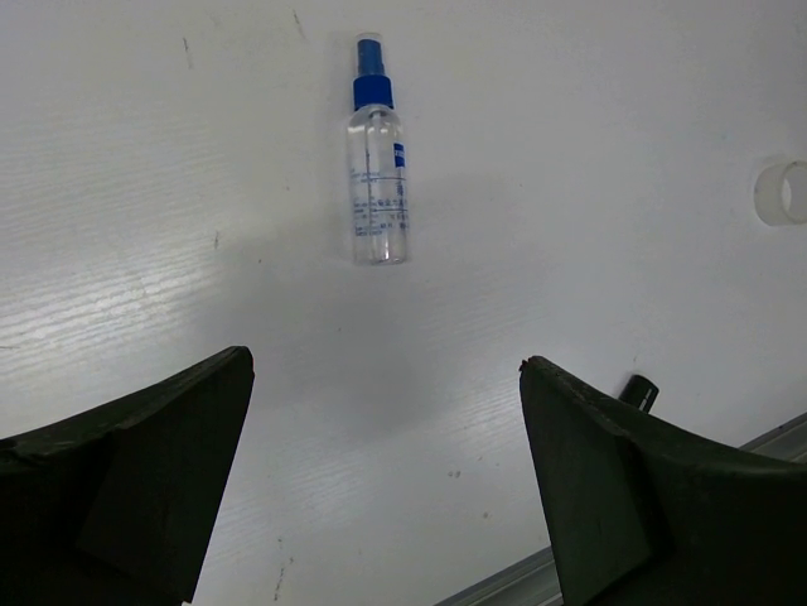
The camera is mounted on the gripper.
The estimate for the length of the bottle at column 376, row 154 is 0.132 metres.
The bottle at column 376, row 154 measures 0.033 metres across.
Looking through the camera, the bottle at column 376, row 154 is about 0.276 metres away.
